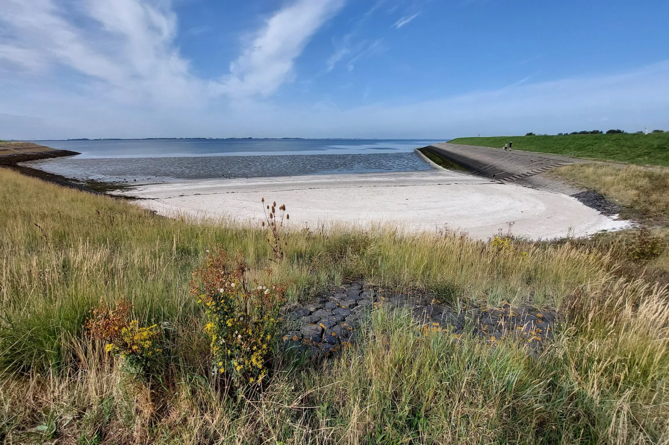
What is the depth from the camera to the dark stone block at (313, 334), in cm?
315.8
